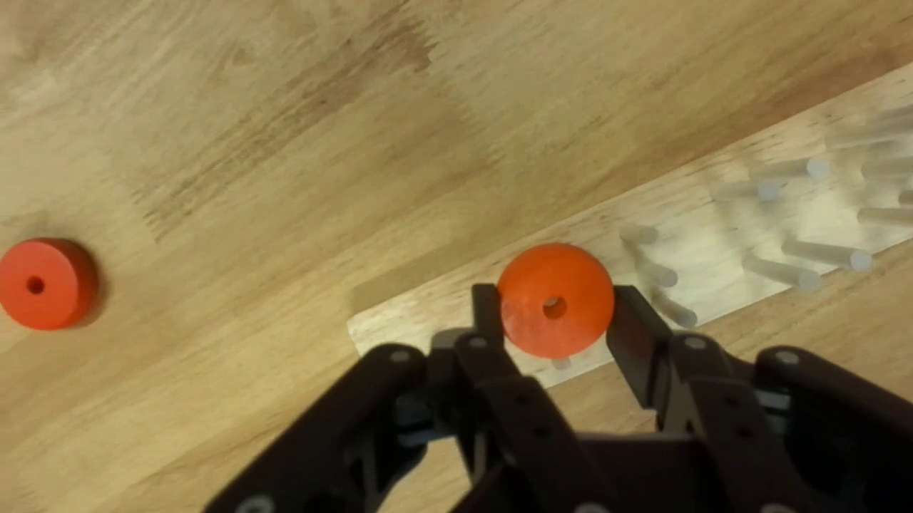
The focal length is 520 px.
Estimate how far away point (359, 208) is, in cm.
20.2
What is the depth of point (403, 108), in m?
0.20
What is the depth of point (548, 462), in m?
0.08
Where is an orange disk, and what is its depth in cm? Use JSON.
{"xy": [556, 273], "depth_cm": 15.8}
